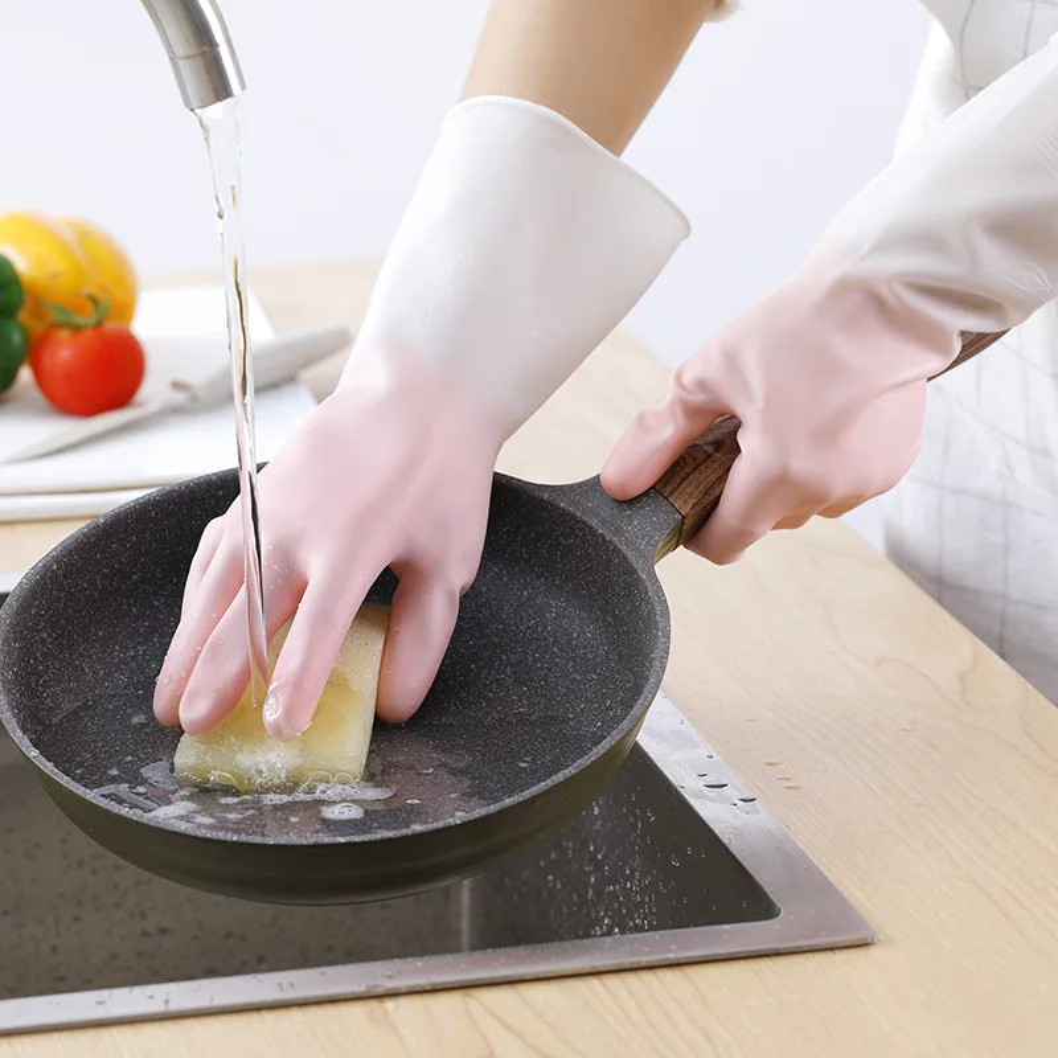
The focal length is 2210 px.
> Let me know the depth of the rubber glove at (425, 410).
90.1 cm.
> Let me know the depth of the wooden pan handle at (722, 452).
90.8 cm.
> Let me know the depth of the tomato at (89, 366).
116.6 cm.
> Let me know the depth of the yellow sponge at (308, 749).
82.0 cm.
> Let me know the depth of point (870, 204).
88.3 cm.
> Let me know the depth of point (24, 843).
99.8 cm.
